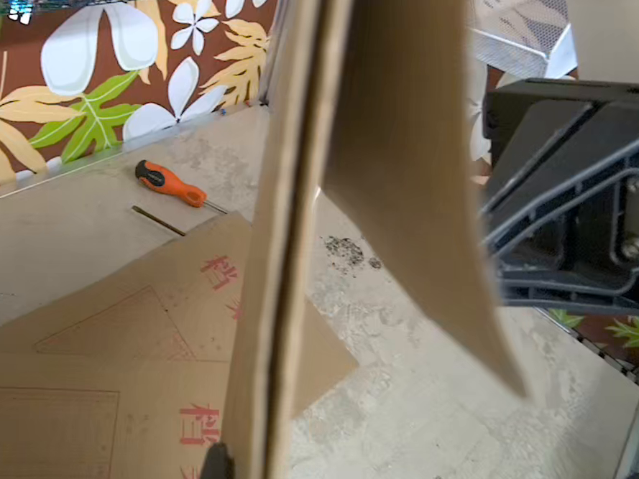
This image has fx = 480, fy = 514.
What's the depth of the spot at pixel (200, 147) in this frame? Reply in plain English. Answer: Relative to the camera, the spot at pixel (200, 147) sits at a depth of 77.4 cm.
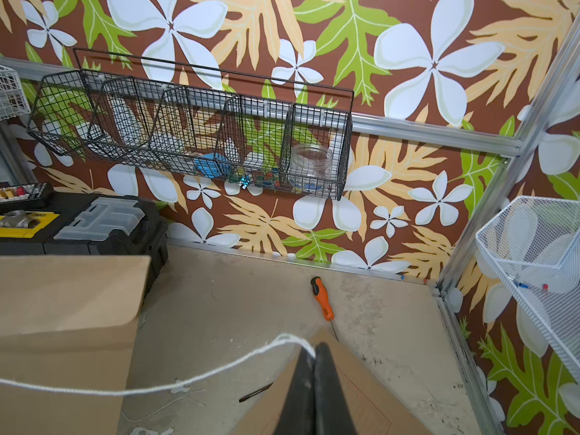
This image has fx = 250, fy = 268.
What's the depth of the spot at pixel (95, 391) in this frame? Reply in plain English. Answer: Relative to the camera, the spot at pixel (95, 391) sits at a depth of 21.0 cm.
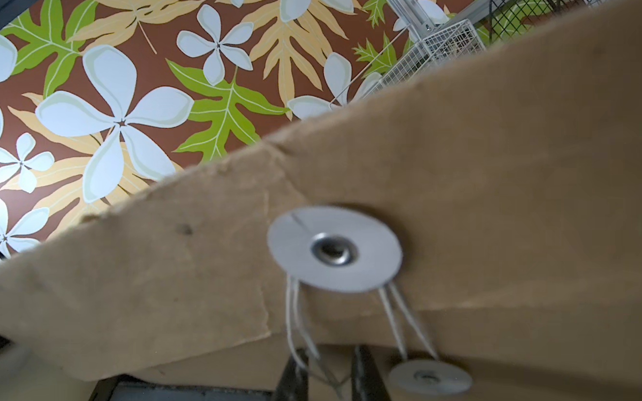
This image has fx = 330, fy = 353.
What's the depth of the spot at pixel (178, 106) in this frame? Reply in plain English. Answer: Relative to the camera, the spot at pixel (178, 106) sits at a depth of 63.3 cm.
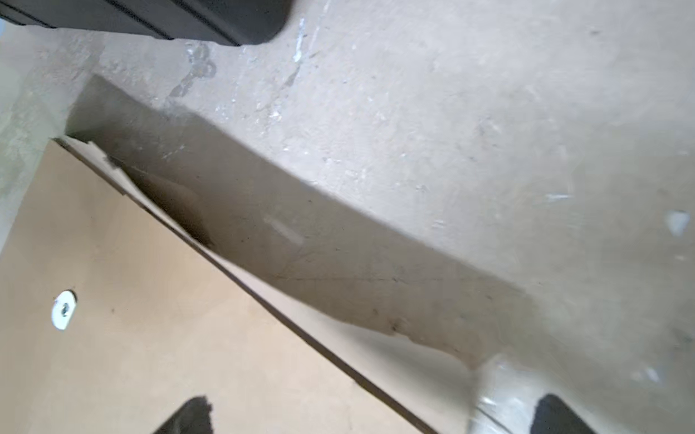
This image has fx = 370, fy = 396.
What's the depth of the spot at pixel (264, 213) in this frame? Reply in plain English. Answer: Relative to the camera, the spot at pixel (264, 213) sits at a depth of 20.7 cm.
